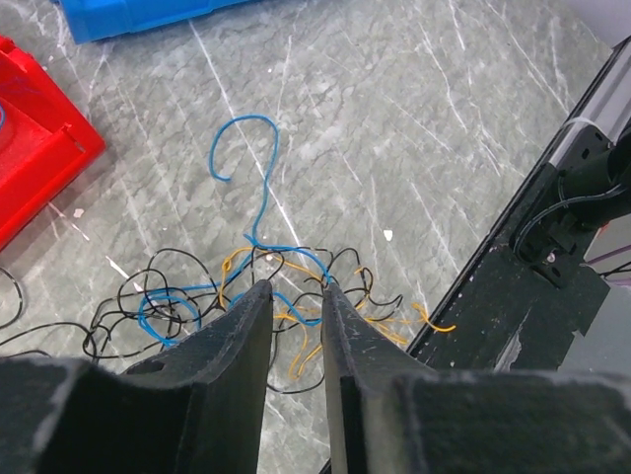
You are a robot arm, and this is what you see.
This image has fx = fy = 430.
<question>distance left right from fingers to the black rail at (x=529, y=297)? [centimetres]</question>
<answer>Something like 20.3 cm to the right.</answer>
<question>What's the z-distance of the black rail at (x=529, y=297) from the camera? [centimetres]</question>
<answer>Maybe 39.2 cm.</answer>
